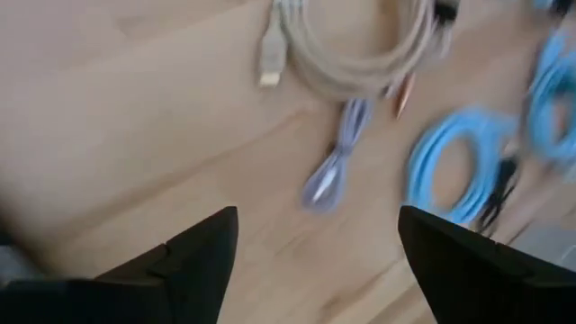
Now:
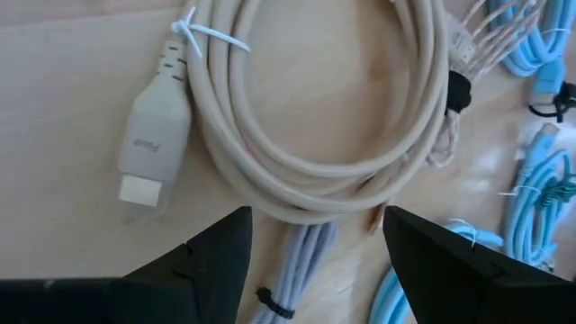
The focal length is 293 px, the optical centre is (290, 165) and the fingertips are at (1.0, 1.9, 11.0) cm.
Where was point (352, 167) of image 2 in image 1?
[373, 59]
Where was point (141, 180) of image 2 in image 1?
[270, 73]
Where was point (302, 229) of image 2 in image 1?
[350, 101]
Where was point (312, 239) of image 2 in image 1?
[357, 106]
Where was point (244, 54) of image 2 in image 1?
[307, 10]
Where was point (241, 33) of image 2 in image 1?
[305, 0]
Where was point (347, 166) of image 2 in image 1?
[370, 59]
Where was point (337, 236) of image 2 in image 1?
[372, 109]
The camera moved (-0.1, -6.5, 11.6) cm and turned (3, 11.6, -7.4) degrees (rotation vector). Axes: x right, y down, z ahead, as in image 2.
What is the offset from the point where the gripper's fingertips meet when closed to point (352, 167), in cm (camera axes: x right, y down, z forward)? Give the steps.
In image 1: (373, 59)
Lens distortion: small
Without the rotation = (373, 59) rotated by (-3, -11.6, 7.4) degrees = (322, 87)
Disparity in y = 87 - 167 = -80 px
Pixels from centre = 87 - 165 = -78 px
Depth = (focal length × move down - pixels from centre × move ahead) / disparity = (293 × (-6.5) - (-78) × 11.6) / (-80) = (-1904.5 - (-904.8)) / (-80) = -999.7 / (-80) = 12.5 cm
Right of the camera = (x - centre x) × depth / focal length = (352 - 290) × 12.5 / 293 = 2.6 cm
Down from the camera = (y - centre y) × depth / focal length = (167 - 165) × 12.5 / 293 = 0.1 cm
Offset = (right, down, depth) - fingertips = (2.6, 0.1, 12.5) - (1.0, 1.9, 11.0) = (1.6, -1.8, 1.5) cm
Is that point where the fingertips would close? no
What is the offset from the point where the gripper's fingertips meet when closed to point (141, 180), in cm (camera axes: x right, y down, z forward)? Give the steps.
In image 1: (270, 73)
Lens distortion: small
Without the rotation = (270, 73) rotated by (-3, -11.6, 7.4) degrees = (221, 81)
Disparity in y = 81 - 180 = -99 px
Pixels from centre = 81 - 165 = -84 px
Depth = (focal length × move down - pixels from centre × move ahead) / disparity = (293 × (-6.5) - (-84) × 11.6) / (-99) = (-1904.5 - (-974.4)) / (-99) = -930.1 / (-99) = 9.4 cm
Right of the camera = (x - centre x) × depth / focal length = (141 - 290) × 9.4 / 293 = -4.8 cm
Down from the camera = (y - centre y) × depth / focal length = (180 - 165) × 9.4 / 293 = 0.5 cm
Offset = (right, down, depth) - fingertips = (-4.8, 0.5, 9.4) - (1.0, 1.9, 11.0) = (-5.8, -1.4, -1.6) cm
Is that point where the fingertips would close? no
